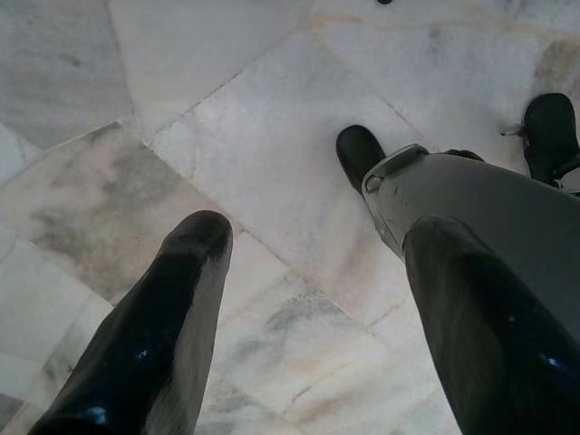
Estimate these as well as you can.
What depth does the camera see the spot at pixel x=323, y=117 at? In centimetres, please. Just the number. 58.1
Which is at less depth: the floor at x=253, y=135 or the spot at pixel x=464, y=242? spot at pixel x=464, y=242
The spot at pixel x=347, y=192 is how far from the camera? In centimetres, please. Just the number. 60.9
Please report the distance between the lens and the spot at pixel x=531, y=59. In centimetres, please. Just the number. 54.9
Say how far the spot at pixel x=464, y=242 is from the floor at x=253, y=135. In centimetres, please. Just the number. 54.1
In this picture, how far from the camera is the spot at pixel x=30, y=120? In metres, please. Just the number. 0.603
